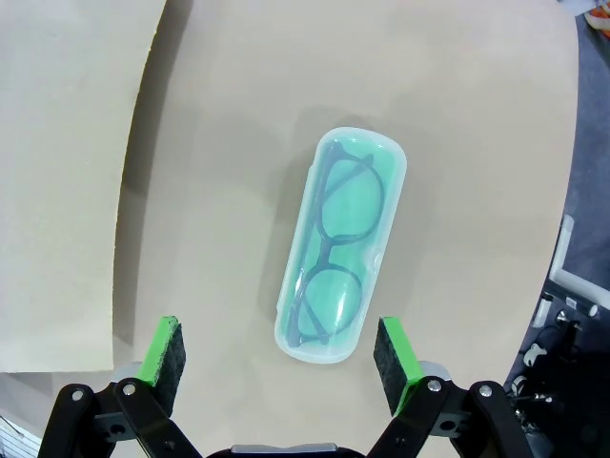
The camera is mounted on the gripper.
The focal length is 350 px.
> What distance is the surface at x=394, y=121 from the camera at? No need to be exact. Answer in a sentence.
The surface at x=394, y=121 has a depth from the camera of 23 cm.
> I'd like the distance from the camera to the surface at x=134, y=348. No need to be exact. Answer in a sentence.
The z-distance from the camera to the surface at x=134, y=348 is 26 cm.
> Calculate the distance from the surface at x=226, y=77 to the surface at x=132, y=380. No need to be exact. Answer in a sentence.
The surface at x=226, y=77 and the surface at x=132, y=380 are 20 cm apart.
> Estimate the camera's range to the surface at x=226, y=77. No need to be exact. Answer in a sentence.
The surface at x=226, y=77 lies at roughly 22 cm from the camera.
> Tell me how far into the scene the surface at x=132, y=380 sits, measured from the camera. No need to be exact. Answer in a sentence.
Relative to the camera, the surface at x=132, y=380 sits at a depth of 9 cm.
